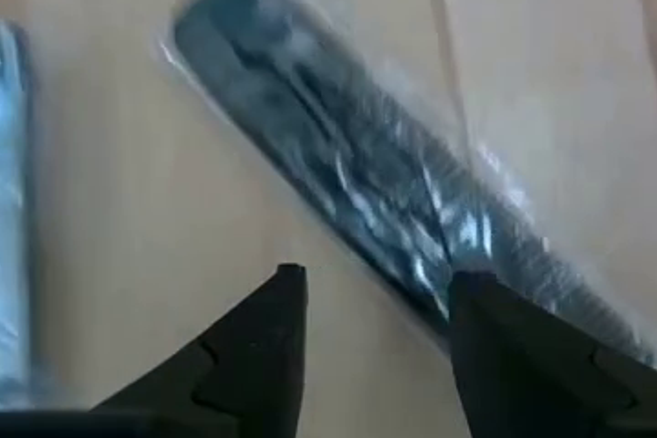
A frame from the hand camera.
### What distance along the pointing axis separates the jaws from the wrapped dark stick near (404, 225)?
1.8 cm

